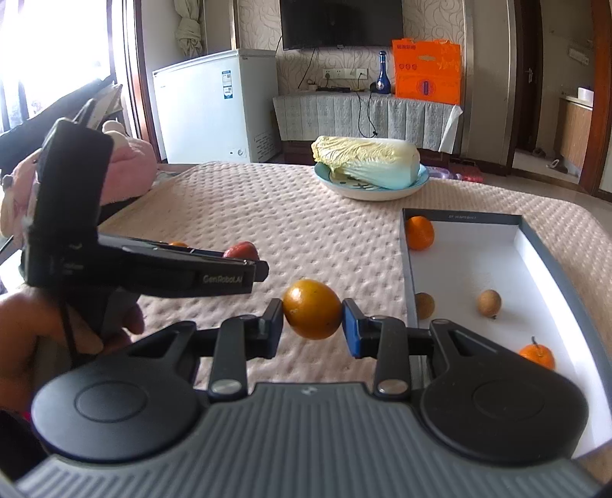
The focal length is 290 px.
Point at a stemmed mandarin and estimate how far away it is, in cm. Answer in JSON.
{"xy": [537, 355], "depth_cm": 14.4}
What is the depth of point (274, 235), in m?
0.370
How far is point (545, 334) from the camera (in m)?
0.189
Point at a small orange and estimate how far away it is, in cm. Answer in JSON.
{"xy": [420, 233], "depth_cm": 30.2}
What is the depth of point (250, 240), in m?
0.364
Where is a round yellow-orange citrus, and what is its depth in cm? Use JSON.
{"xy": [312, 314], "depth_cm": 12.4}
